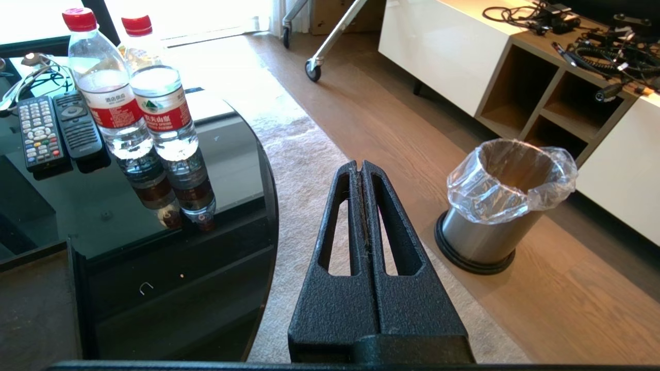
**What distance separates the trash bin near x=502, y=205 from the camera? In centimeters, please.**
70.7 centimeters

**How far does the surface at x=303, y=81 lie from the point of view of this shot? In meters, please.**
1.583 meters

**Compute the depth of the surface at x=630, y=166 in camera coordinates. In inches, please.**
34.3 inches

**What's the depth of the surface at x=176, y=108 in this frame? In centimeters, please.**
46.3 centimeters

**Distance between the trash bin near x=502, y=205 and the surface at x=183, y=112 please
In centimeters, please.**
63.3 centimeters

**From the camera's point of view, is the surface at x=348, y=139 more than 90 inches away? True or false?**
false

